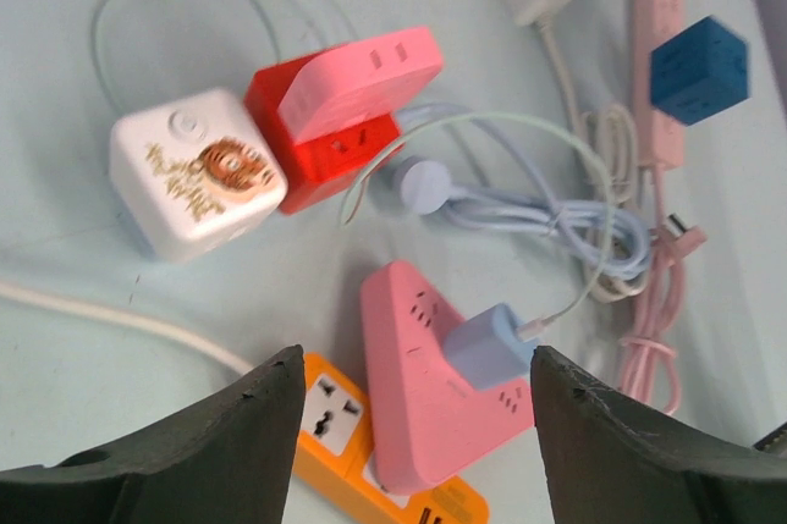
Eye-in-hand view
For a product photo, which of the light-blue plug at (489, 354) or the blue cube socket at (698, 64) would need the bigger light tent?
Answer:
the blue cube socket
Sliding a ruler held flat across the picture from its top edge downward, which of the blue cube socket or the light-blue plug does the ruler reach first?
Answer:
the blue cube socket
The gripper is over the light-blue plug and must go to the blue cube socket. Which way across the image should it move, left or right?
Answer:
right
If both sat the same distance from one lamp, which of the light-blue plug or the blue cube socket would cast the smaller shadow?
Answer:
the light-blue plug
Is the sign of range_to(the light-blue plug) minus range_to(the blue cube socket) positive or negative?
Answer:
negative
If a second camera were placed far out along the first camera's view direction, facing back at it, which object would it see as more distant, the blue cube socket or the light-blue plug?
Answer:
the light-blue plug
